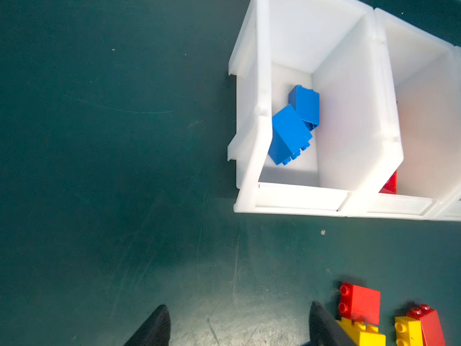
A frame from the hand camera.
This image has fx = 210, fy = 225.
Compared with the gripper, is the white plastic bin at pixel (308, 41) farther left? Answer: nope
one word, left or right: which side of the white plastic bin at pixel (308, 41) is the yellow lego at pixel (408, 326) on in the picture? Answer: right
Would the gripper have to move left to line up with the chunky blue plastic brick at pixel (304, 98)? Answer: nope
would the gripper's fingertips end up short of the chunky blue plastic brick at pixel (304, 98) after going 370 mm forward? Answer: nope
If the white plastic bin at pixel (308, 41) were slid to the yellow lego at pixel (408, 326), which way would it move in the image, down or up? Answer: down
